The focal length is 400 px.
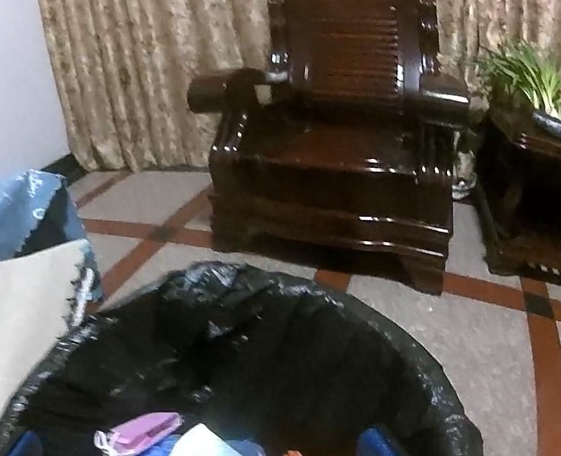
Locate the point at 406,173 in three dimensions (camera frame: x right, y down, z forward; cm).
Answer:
(35.2, -16.2, 105.8)

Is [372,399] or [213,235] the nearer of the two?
[372,399]

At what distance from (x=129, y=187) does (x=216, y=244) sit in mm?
956

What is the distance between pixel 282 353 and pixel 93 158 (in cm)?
252.3

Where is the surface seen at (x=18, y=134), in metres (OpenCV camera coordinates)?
(-1.544, -0.667, 2.017)

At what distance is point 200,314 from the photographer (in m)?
0.32

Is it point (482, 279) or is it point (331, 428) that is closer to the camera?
point (331, 428)

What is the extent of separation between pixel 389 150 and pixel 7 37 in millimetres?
2233

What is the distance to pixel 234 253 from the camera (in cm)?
138.8

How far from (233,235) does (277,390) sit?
42.19 inches

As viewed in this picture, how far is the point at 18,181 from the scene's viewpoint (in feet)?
2.88

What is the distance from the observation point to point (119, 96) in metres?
2.16

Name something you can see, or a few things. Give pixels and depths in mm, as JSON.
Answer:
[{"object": "bin", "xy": [444, 392], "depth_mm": 227}]

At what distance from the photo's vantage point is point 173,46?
77.00 inches

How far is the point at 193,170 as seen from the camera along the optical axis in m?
2.22

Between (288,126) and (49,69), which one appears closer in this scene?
(288,126)

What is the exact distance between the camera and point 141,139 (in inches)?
89.27

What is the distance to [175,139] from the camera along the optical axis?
7.285 feet
